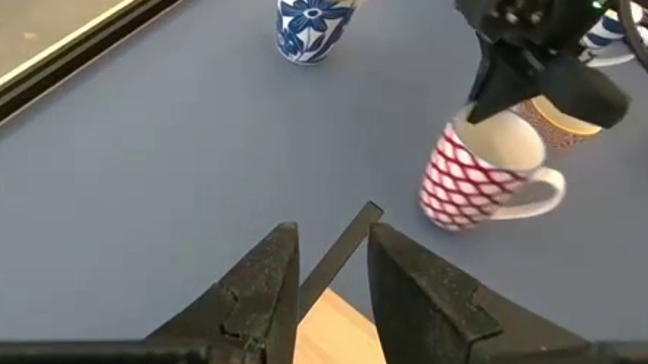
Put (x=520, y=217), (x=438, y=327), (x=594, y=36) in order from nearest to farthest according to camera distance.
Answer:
(x=438, y=327) < (x=520, y=217) < (x=594, y=36)

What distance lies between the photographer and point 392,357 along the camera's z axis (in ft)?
0.299

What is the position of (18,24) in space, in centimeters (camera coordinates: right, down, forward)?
(-102.7, -52.8, 149.9)

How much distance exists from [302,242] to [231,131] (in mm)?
137

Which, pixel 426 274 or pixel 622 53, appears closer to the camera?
pixel 426 274

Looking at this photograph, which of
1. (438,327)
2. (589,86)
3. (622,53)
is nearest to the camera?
(438,327)

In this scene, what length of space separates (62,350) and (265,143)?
0.467 meters

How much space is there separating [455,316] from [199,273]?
0.379 meters

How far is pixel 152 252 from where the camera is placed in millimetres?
414

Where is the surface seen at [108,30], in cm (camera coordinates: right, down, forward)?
(-23.4, -16.4, 49.3)

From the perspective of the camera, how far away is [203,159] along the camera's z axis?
46.8 cm

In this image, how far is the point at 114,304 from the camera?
38.8 centimetres

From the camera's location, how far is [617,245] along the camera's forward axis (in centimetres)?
55.3

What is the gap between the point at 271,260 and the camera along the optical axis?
0.084 metres

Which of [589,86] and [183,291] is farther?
[183,291]

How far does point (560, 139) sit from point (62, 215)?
48.2 cm

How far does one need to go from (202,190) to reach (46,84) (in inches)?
7.58

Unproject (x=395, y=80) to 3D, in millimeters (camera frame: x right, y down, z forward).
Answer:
(86, -125, 586)

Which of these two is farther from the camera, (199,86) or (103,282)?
(199,86)

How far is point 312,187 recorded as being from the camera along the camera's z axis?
0.487 m

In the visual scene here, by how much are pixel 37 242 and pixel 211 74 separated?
244 mm

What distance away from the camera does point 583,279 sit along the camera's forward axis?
0.520m

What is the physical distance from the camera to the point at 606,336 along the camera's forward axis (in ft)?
1.622
